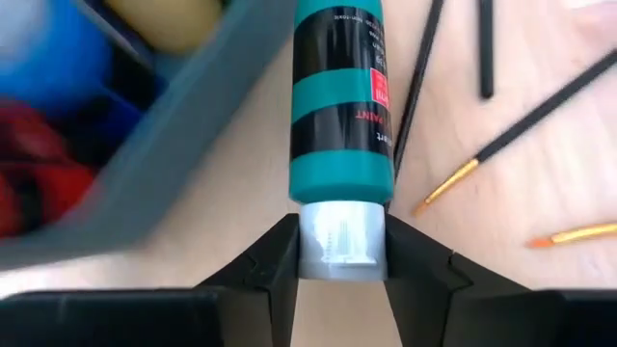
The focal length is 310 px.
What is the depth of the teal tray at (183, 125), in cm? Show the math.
Real size: about 13.6 cm
Opposite edges: (51, 262), (288, 19)
Size in the image = sqrt((288 - 51)^2 + (262 - 19)^2) = 339 px
Distance from the camera = focal length * real size / size in the image = 310 * 13.6 / 339 = 12.4 cm
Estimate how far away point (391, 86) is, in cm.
14.5
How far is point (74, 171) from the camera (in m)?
0.118
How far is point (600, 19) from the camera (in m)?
0.135
